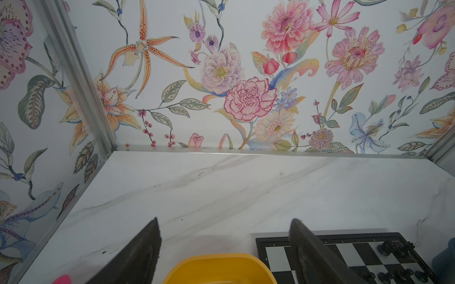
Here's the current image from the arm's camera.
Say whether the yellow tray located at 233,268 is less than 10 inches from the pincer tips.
Yes
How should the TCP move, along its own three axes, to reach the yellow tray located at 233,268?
Right by 0.6 inches, down by 8.0 inches, forward by 3.1 inches
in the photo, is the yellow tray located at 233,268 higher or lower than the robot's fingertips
Lower
